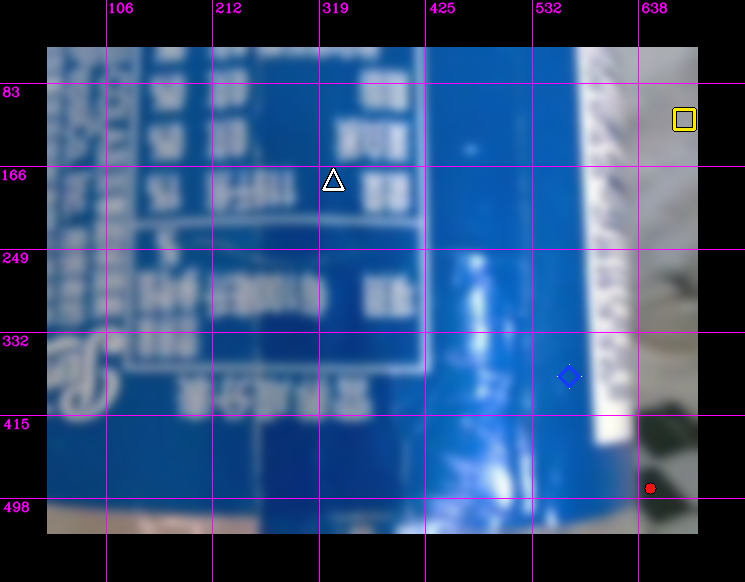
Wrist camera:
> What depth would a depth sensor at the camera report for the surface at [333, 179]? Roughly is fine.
The surface at [333, 179] has a depth from the camera of 6 cm.
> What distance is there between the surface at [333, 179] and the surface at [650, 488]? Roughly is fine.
The distance separating the surface at [333, 179] and the surface at [650, 488] is roughly 54 cm.
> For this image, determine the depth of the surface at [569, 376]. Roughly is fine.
The photo places the surface at [569, 376] at a depth of 6 cm.
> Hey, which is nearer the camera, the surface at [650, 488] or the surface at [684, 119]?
Between the surface at [650, 488] and the surface at [684, 119], the one more in the foreground is the surface at [650, 488].
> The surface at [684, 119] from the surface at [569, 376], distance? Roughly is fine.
From the surface at [684, 119] to the surface at [569, 376] it is 67 cm.
